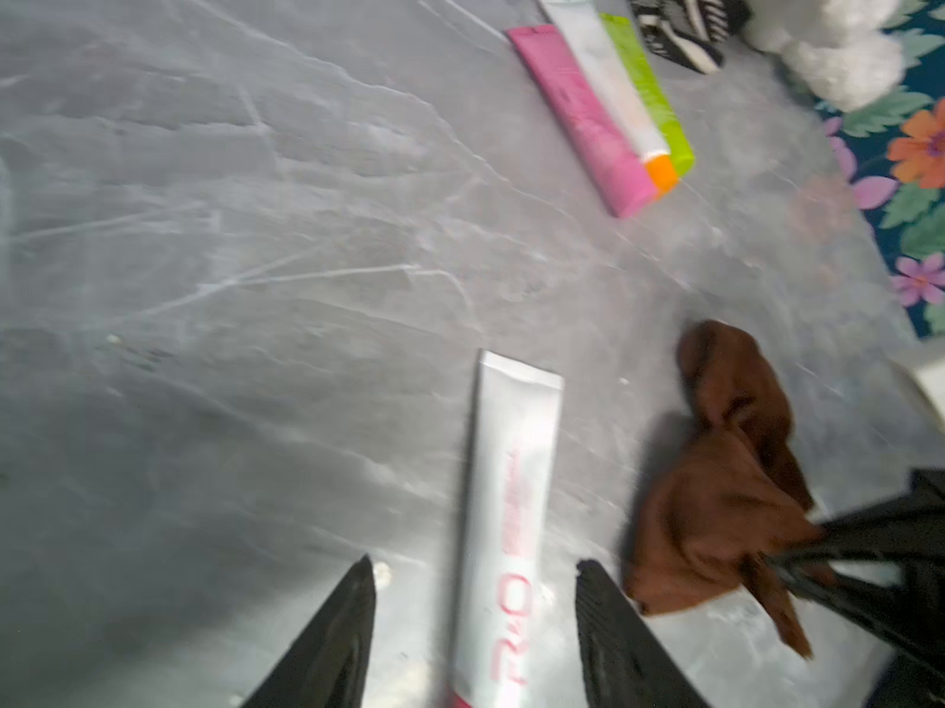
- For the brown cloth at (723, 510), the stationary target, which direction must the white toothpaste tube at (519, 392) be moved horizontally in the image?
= right
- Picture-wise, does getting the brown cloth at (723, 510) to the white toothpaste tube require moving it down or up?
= up
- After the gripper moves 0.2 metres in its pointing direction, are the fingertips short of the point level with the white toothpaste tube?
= No.
